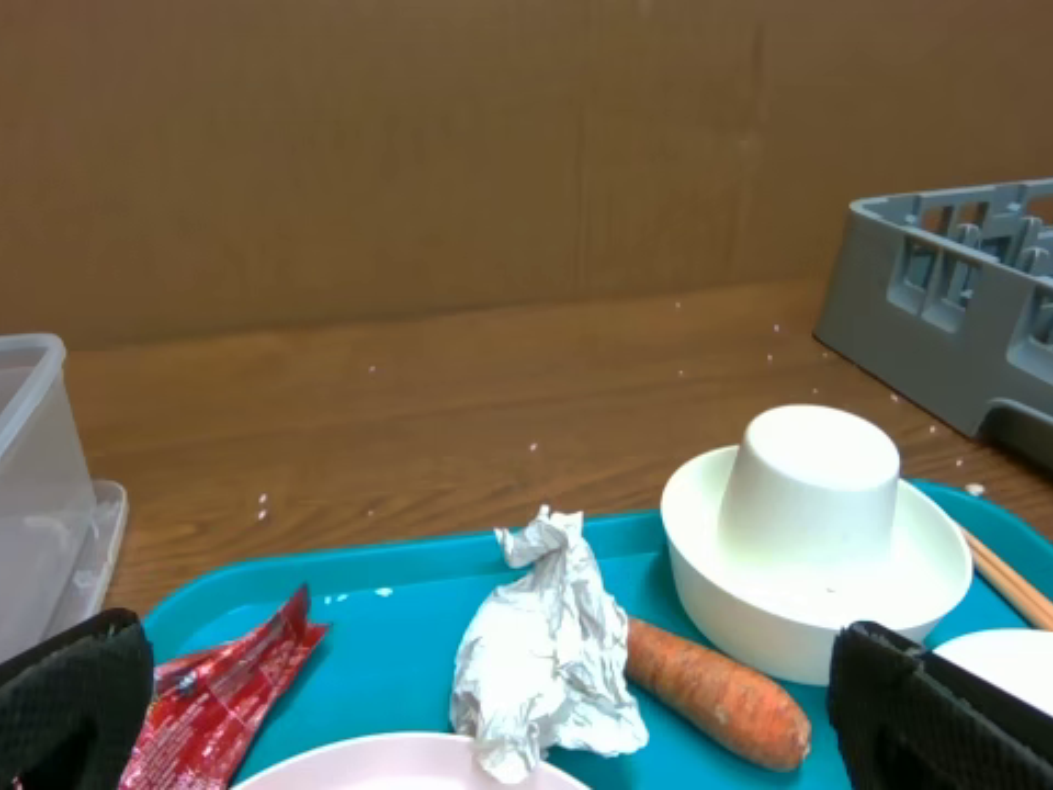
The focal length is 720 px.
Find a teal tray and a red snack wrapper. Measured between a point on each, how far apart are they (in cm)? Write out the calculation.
Teal tray: pixel (371, 687), depth ≈ 28.8 cm
Red snack wrapper: pixel (220, 687), depth ≈ 26.5 cm
Offset across the image ≈ 5.4 cm
Depth offset = 28.8 - 26.5 = 2.3 cm
Distance = √(offset across the image² + depth offset²) = √(5.4² + 2.3²) = 5.9 cm
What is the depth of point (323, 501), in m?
0.399
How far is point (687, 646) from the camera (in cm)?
26.9
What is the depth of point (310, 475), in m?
0.423
